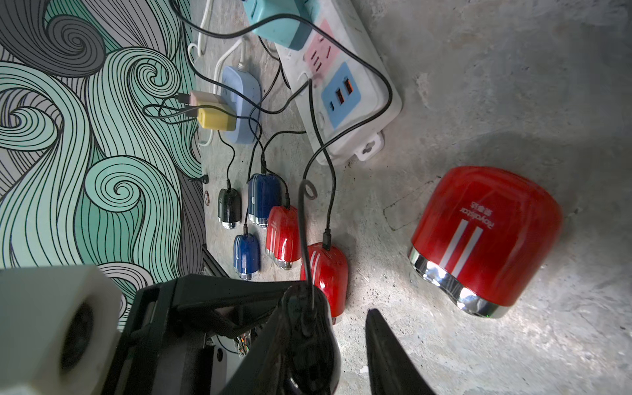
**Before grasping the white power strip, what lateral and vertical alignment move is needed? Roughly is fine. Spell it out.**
fourteen millimetres to the right, then seventy-one millimetres up

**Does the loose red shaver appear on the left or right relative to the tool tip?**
right

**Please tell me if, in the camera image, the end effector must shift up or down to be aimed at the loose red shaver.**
up

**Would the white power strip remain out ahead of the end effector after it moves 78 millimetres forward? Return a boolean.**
true

